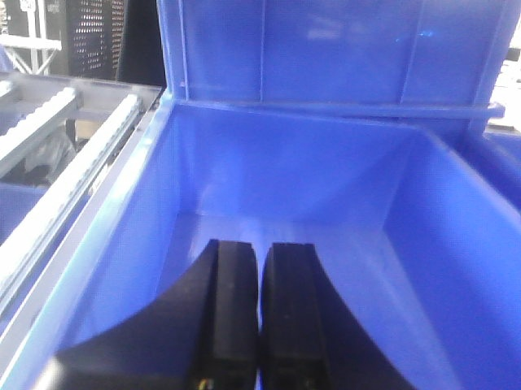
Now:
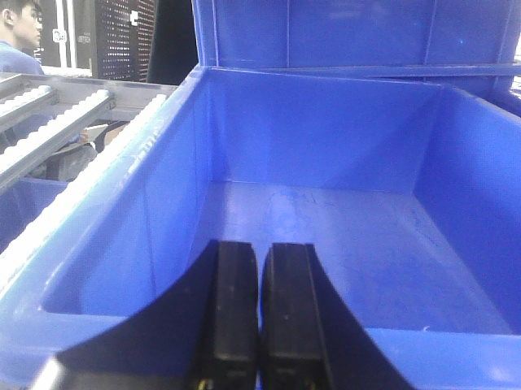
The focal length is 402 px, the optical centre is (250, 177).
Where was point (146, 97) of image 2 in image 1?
[115, 98]
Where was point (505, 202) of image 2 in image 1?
[469, 273]
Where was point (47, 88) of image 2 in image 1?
[9, 84]
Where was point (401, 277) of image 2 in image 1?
hidden
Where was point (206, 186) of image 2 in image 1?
[173, 222]
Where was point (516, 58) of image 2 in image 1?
[492, 99]
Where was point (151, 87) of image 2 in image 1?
[121, 87]
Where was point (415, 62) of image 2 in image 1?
[391, 101]
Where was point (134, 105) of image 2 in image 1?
[103, 105]
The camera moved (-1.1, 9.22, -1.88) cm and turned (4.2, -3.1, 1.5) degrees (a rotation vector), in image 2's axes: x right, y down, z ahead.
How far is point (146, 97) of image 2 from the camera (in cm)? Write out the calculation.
Same point in image 1: (115, 98)
Lens distortion: small
Without the rotation = (115, 98) rotated by (-4.2, 3.1, -1.5) degrees = (139, 132)
Parallax in y = 132 − 97 = 35 px
Pixels from centre = 132 − 177 = -45 px
Depth = (focal length × move down − pixels from centre × move ahead) ÷ parallax = (402 × 9.22 − (-45) × (-1.88)) ÷ 35 = (3706.44 − 84.6) ÷ 35 = 3621.84 ÷ 35 = 103.5 cm
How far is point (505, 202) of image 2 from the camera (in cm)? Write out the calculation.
Same point in image 1: (469, 273)
Lens distortion: small
Without the rotation = (469, 273) rotated by (-4.2, 3.1, -1.5) degrees = (506, 302)
Parallax in y = 302 − 202 = 100 px
Pixels from centre = 302 − 177 = 125 px
Depth = (focal length × move down − pixels from centre × move ahead) ÷ parallax = (402 × 9.22 − 125 × (-1.88)) ÷ 100 = (3706.44 − (-235)) ÷ 100 = 3941.44 ÷ 100 = 39.4 cm
